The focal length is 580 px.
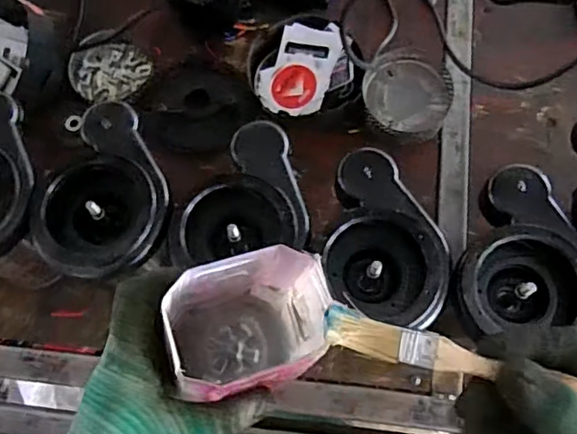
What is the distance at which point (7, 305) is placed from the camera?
0.676m

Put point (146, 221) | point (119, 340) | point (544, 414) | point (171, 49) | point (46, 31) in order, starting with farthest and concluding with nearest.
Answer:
point (171, 49), point (46, 31), point (146, 221), point (119, 340), point (544, 414)

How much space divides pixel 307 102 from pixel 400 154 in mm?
131

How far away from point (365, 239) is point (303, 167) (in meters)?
0.225

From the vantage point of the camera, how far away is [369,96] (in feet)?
2.360

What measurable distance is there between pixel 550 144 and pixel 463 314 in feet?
1.117

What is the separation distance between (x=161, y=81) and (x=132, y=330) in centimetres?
46.8

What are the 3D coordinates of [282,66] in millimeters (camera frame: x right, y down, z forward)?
(-8, -190, 735)

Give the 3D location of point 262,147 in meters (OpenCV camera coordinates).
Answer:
(-0.024, -0.064, 0.536)

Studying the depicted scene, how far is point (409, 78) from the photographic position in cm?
70.9

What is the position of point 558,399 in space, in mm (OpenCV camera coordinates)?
(128, 87, 277)

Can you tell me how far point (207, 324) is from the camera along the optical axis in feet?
1.342

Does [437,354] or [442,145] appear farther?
[442,145]

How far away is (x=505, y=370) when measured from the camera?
296mm

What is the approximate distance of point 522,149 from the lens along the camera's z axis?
71.7 cm

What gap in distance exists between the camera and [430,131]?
706 millimetres

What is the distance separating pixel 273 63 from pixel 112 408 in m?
0.513

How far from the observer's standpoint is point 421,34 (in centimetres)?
76.1

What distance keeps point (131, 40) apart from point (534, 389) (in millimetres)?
667

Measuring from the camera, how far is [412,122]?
0.705 m

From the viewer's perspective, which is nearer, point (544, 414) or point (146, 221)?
point (544, 414)

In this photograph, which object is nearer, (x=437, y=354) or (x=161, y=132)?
(x=437, y=354)

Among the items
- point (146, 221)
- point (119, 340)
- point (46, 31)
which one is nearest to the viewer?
point (119, 340)
